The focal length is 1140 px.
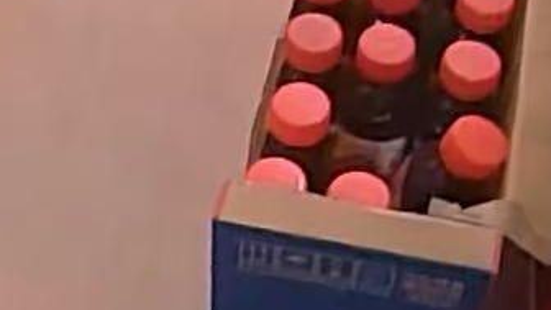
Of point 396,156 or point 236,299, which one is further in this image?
point 396,156

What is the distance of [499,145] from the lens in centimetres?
74.4

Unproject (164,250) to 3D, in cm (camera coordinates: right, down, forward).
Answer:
(-17.6, 15.1, 180.6)

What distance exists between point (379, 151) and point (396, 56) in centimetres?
6.9

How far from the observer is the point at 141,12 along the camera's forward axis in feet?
6.299

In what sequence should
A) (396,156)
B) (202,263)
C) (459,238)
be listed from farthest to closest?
1. (202,263)
2. (396,156)
3. (459,238)

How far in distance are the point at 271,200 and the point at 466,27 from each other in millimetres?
234

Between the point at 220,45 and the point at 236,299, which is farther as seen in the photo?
the point at 220,45

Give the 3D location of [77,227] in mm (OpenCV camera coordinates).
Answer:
(-323, 118, 1851)

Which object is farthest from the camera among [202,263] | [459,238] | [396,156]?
[202,263]

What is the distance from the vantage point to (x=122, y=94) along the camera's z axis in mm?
1879

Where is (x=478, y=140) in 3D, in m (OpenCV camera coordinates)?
(0.131, -0.009, 0.748)

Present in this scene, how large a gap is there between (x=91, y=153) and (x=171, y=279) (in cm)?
25.3

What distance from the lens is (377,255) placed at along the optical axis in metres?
0.681

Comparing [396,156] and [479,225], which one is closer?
[479,225]

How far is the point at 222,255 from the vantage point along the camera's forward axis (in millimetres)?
704

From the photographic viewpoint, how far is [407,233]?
0.677 m

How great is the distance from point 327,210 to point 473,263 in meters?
0.090

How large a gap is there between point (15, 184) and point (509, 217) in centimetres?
131.0

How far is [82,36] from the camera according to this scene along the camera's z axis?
6.234 ft

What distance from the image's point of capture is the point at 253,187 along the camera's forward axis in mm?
698

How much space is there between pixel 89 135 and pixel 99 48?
0.480 ft

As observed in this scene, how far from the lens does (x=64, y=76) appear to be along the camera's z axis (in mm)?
1890
